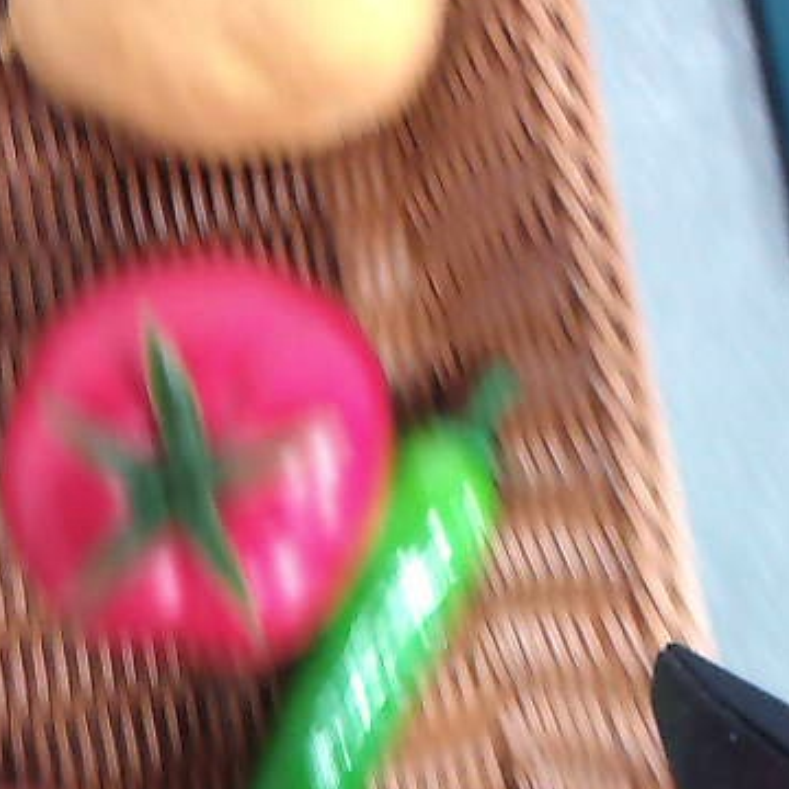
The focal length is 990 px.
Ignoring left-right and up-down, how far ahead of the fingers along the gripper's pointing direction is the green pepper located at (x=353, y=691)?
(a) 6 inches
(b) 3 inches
b
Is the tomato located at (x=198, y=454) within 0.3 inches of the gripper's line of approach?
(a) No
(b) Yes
a
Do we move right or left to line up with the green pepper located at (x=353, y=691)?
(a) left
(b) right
b
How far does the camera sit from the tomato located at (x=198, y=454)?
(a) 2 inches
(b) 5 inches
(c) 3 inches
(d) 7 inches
d
